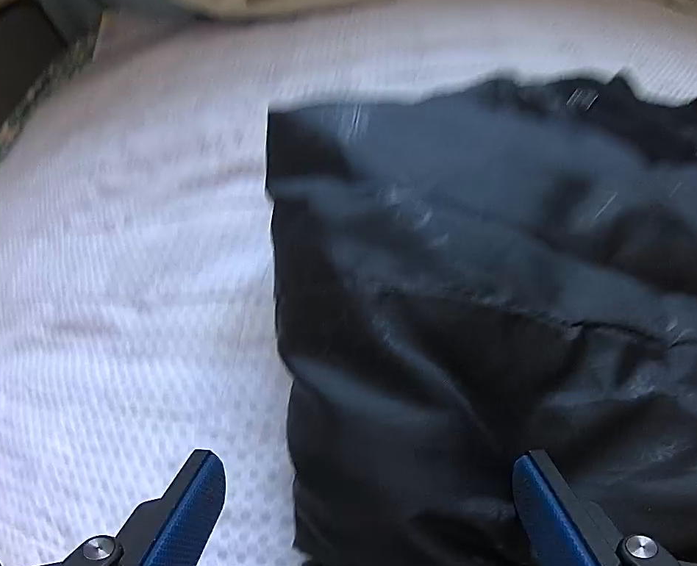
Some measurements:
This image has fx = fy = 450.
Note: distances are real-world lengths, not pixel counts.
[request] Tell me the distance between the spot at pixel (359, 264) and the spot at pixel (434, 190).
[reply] About 3.7 cm.
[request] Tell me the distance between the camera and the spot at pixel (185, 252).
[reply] About 25.0 cm.
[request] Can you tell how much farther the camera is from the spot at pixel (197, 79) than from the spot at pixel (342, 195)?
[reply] About 29.9 cm.
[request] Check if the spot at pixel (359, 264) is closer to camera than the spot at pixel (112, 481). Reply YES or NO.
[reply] YES.
